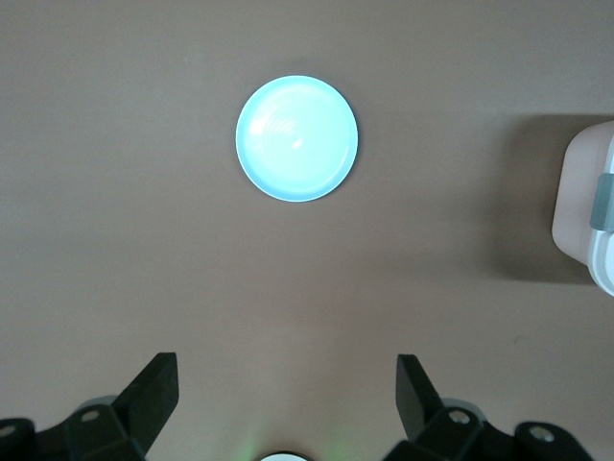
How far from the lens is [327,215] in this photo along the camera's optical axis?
1.975 feet

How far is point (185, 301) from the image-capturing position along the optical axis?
651 mm

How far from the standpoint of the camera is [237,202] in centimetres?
60.9

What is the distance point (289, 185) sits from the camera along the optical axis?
592 millimetres

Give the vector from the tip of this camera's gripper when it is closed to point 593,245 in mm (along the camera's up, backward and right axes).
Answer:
(50, -270, 345)

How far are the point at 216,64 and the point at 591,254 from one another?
1.878 ft

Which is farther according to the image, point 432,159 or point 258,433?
point 258,433

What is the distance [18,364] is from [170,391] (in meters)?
0.77

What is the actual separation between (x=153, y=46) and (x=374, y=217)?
17.09 inches

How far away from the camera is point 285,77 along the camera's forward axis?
551mm

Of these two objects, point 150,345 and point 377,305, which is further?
point 150,345

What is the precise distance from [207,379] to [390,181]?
480 millimetres

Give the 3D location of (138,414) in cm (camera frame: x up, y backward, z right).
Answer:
(-5.8, -11.8, -5.5)

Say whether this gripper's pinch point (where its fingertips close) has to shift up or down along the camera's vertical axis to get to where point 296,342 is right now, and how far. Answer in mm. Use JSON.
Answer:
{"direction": "down", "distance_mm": 126}

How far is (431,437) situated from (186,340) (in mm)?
640

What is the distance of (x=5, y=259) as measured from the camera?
661mm

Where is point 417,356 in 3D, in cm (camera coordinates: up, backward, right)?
(-21.0, -63.8, 18.6)

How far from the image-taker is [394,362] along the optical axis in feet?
2.11

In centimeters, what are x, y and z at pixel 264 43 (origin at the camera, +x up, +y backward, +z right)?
(28.7, -55.7, -6.9)

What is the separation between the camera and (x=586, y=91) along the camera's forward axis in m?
0.54

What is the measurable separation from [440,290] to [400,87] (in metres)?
0.33

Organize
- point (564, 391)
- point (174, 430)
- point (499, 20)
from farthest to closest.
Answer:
point (174, 430)
point (564, 391)
point (499, 20)

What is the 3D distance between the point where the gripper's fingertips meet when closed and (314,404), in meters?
0.57

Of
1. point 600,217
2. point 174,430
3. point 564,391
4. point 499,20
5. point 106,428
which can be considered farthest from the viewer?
point 174,430

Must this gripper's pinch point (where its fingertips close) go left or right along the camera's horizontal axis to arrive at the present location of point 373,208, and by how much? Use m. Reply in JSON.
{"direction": "right", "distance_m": 0.112}

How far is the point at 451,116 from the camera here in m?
0.56

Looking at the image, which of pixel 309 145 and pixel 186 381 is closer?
pixel 309 145
